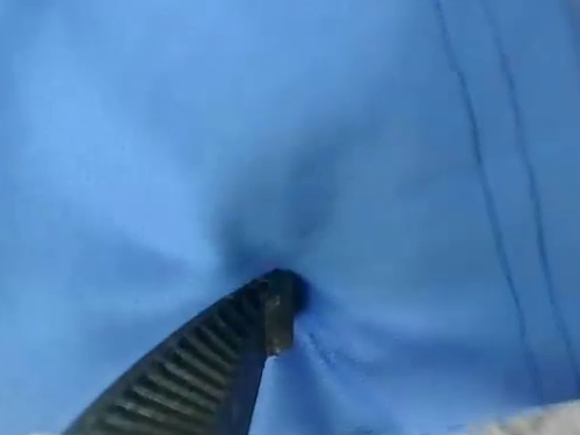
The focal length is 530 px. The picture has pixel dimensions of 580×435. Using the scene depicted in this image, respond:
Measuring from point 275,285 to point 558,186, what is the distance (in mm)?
65

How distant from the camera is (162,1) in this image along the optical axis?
0.115 m

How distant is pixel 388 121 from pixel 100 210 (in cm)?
7.7

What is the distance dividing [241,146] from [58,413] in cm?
10.0

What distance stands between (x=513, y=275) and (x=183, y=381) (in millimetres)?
73

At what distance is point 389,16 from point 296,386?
9.3 cm

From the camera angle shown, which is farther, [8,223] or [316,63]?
[8,223]

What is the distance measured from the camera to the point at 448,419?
132mm

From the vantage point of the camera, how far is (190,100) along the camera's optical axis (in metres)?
0.121

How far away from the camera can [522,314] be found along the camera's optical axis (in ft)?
0.391

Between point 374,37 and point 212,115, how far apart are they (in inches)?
1.57

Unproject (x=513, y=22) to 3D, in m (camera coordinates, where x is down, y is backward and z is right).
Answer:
(-0.037, -0.099, 0.043)

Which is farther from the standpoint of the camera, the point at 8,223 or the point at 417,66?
the point at 8,223

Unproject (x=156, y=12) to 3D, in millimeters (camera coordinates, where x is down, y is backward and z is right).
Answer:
(-45, -116, -29)

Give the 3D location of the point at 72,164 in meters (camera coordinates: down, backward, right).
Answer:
(-0.014, -0.135, -0.055)

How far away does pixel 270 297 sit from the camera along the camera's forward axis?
0.120m

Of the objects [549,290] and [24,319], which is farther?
[24,319]

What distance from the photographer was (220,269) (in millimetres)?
133

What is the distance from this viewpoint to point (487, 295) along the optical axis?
4.69 inches

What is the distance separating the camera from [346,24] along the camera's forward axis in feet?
0.345

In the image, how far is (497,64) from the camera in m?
0.102
